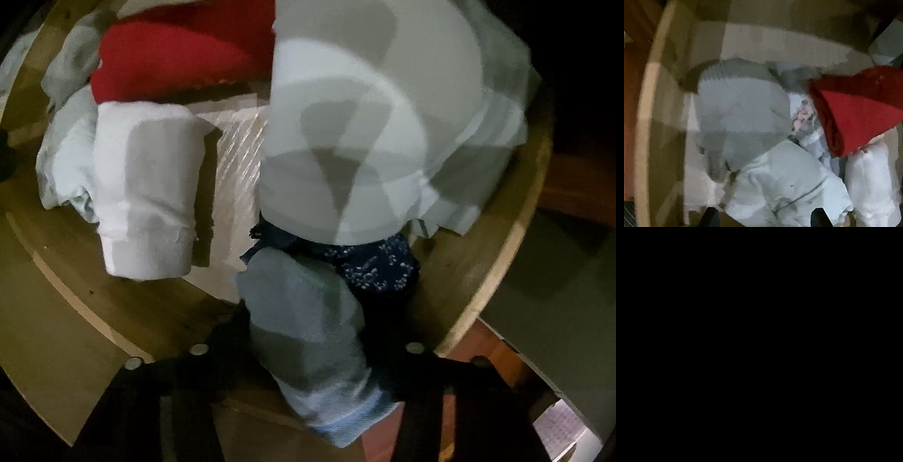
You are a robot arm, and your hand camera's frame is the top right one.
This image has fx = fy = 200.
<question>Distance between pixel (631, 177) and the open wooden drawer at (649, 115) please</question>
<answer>0.385 metres</answer>
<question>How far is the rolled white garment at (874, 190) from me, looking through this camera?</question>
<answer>0.147 metres</answer>
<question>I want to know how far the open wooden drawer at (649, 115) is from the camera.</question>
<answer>0.110 metres</answer>
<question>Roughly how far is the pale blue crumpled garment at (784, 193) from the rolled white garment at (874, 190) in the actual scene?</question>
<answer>0.083 metres</answer>
